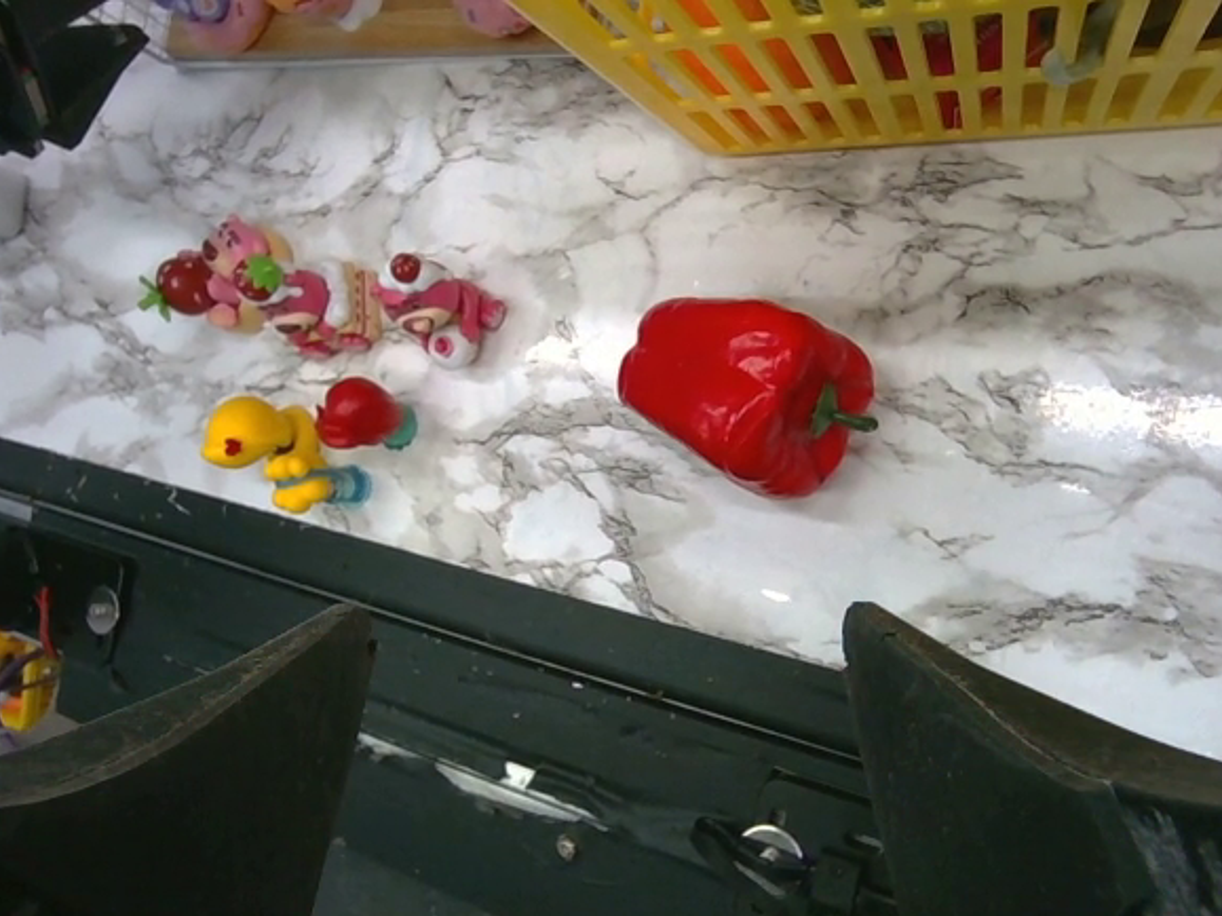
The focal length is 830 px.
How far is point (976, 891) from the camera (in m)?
0.090
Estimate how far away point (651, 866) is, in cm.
37.0
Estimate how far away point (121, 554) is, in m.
0.514
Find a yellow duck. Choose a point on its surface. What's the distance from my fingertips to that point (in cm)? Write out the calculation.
Where the fingertips would meet: at (602, 620), depth ≈ 14.9 cm
Yellow duck: at (247, 431), depth ≈ 41.1 cm
Ahead = object depth - fingertip depth = 41.1 - 14.9 = 26.2 cm
Right of the fingertips ≈ -18.8 cm
Down from the fingertips ≈ -5.9 cm
Distance = √(ahead² + right² + down²) = √(26.2² + (-18.8)² + (-5.9)²) = 32.8 cm
